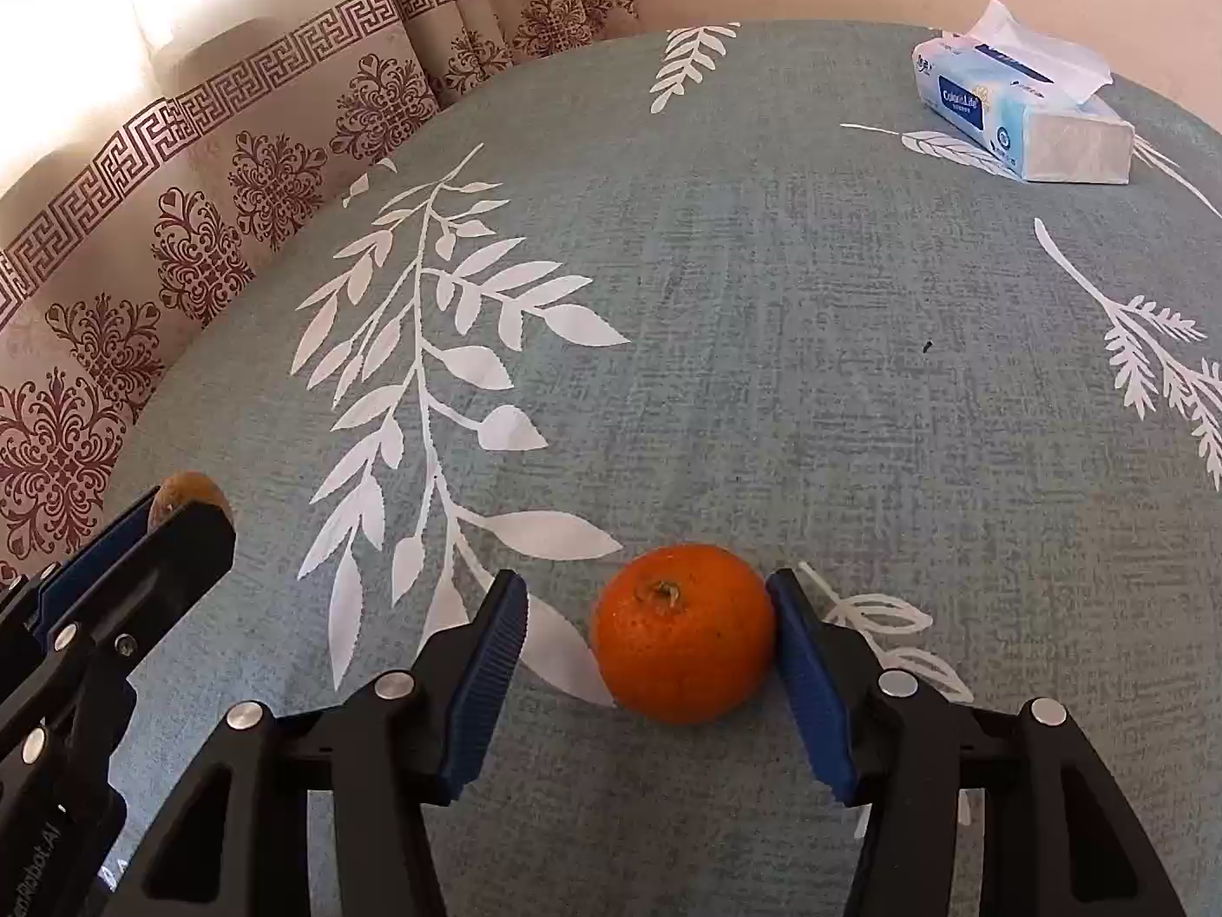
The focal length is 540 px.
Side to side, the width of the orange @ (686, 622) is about 3.7 cm.
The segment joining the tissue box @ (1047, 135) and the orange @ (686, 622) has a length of 27.9 cm.
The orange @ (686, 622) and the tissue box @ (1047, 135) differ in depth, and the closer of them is the orange.
